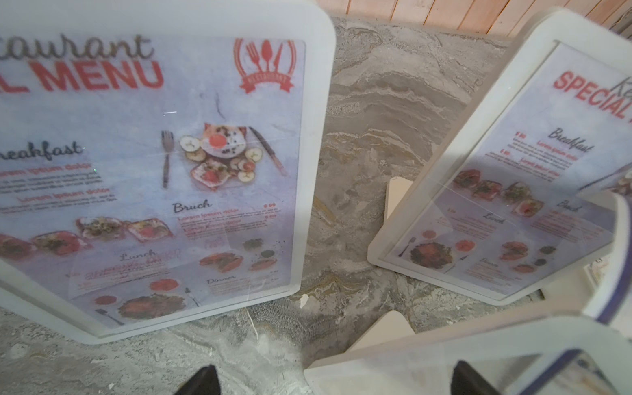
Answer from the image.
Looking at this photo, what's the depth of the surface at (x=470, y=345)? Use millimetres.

around 92 millimetres

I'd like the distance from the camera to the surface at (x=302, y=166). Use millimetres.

around 133 millimetres

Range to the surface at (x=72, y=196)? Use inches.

around 4 inches

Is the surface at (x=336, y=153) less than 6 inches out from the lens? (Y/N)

N

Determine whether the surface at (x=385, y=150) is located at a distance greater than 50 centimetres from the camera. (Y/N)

N

